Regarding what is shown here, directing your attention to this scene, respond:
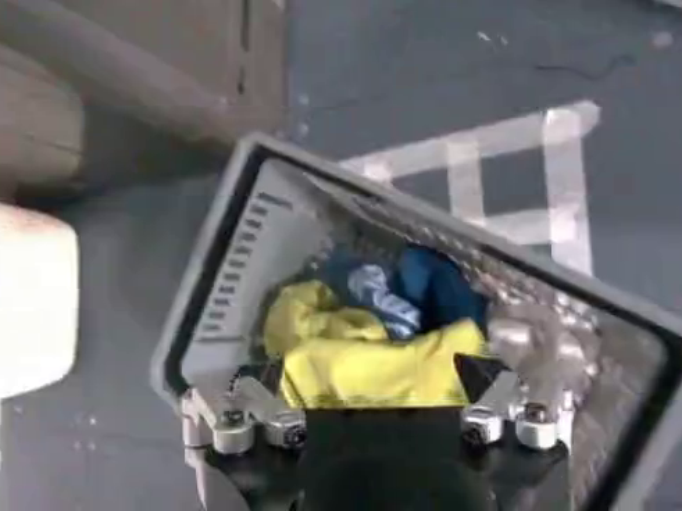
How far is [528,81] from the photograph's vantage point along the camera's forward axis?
44.9 cm

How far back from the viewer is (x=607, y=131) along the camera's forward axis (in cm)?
41.2

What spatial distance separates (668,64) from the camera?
392mm

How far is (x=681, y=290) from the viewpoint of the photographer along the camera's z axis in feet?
1.226

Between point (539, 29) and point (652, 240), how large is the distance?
23.0 centimetres

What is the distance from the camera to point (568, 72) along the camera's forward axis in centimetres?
43.1

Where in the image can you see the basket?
[220, 300]

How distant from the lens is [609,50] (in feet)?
1.365

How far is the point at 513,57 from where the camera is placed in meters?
0.458

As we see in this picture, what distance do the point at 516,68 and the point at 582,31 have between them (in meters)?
0.065

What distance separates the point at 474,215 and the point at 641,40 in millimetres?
212

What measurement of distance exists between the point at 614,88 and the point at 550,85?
0.056 meters

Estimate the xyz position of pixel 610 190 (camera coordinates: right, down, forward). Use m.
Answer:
(0.243, -0.058, 0.407)

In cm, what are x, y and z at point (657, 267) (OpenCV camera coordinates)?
(27.2, 1.0, 38.4)

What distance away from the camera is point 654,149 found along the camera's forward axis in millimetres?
393
